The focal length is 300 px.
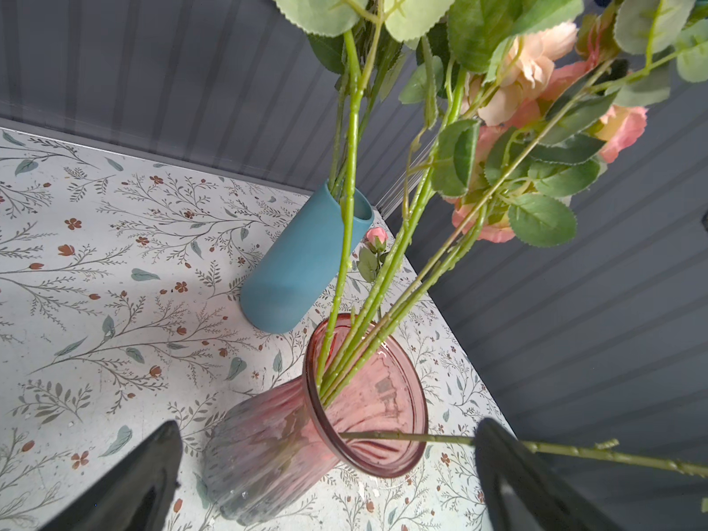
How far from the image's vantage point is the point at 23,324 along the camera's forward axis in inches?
10.06

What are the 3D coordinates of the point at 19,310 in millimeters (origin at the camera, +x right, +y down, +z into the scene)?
(-325, 41, 259)

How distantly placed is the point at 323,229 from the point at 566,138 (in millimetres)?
211

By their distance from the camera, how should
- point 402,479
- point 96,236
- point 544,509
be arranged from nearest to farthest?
1. point 544,509
2. point 96,236
3. point 402,479

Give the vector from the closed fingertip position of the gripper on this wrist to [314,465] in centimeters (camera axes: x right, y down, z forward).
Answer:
(-2.1, 8.8, 12.3)

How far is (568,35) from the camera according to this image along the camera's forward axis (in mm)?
178

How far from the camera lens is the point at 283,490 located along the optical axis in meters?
0.232

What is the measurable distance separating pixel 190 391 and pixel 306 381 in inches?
8.81

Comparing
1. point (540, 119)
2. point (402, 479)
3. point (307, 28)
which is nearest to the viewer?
point (307, 28)

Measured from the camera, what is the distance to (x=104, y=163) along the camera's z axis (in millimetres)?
410

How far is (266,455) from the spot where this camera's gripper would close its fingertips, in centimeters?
16.8

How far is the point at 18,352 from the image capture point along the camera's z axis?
0.243 metres

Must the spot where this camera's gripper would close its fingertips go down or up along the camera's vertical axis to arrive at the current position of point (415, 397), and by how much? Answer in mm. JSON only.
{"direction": "down", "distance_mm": 40}

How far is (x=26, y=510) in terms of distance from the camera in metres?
0.201

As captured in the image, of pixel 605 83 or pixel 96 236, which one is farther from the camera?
pixel 96 236

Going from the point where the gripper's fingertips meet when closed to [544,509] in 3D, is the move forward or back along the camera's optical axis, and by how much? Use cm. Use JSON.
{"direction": "back", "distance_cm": 2.5}

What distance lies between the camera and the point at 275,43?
18.39 inches

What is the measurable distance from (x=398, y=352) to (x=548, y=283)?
1.895 ft

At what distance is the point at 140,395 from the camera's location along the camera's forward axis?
0.285 meters

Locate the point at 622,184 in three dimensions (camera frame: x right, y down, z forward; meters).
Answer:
(0.492, -0.140, 0.600)

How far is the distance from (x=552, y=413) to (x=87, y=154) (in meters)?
0.963

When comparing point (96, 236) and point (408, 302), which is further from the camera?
point (96, 236)

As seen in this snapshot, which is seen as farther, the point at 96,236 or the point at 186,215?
the point at 186,215

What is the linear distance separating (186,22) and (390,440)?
1.749ft

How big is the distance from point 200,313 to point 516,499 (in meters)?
0.384

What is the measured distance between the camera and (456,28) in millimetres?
159

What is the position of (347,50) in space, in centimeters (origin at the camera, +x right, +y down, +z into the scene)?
(-0.4, -9.1, 13.5)
